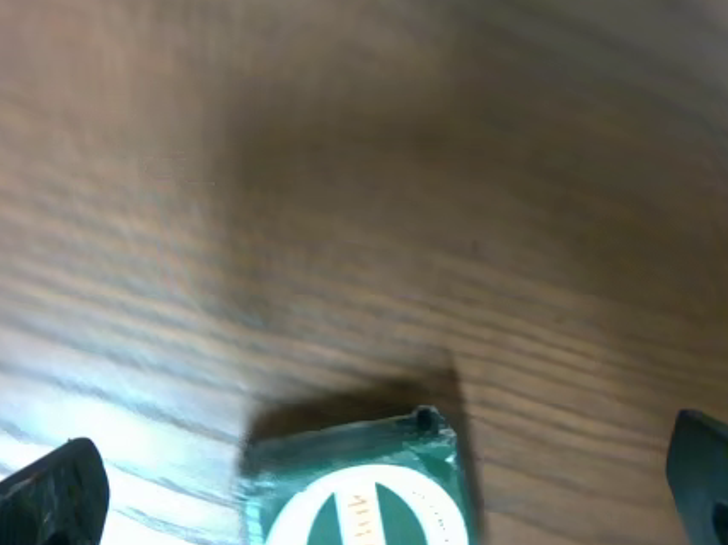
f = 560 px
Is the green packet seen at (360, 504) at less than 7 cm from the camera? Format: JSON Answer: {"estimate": false}
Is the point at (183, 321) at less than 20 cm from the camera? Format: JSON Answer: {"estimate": true}
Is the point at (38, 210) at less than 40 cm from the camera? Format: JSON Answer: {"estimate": true}
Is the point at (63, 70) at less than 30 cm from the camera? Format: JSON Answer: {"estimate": true}
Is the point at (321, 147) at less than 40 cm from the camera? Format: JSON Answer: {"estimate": true}
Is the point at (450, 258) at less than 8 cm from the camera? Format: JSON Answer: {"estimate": false}
